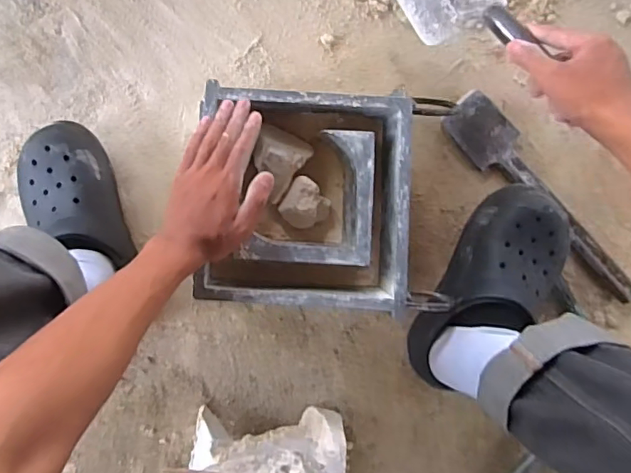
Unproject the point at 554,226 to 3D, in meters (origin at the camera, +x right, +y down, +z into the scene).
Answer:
(0.281, -0.017, 0.653)

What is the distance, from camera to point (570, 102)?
0.46 metres

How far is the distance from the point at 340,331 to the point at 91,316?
400 mm

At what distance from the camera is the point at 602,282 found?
2.494ft

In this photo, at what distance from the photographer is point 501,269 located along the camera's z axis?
0.65 m

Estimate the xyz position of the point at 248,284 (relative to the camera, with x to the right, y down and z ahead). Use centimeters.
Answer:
(-8.1, 5.3, 61.3)

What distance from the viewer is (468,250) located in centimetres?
67.7

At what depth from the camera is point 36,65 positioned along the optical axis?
64.9 centimetres

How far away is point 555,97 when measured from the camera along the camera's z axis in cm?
46.4

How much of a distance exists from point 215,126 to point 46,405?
12.08 inches

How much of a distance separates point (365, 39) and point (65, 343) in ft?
1.80

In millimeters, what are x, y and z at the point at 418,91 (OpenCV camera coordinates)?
(140, -203, 709)

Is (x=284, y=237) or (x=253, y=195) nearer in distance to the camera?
(x=253, y=195)

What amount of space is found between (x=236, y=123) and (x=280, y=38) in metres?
0.23

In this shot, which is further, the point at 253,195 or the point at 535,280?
the point at 535,280

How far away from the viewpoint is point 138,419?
70.0cm

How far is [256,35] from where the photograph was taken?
2.213ft

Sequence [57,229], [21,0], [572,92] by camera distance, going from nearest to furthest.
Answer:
[572,92]
[57,229]
[21,0]

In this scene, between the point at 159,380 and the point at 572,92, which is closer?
the point at 572,92

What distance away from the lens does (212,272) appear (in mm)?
615

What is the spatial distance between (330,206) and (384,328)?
0.19 m

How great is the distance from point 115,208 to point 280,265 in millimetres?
222

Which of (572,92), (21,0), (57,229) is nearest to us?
(572,92)
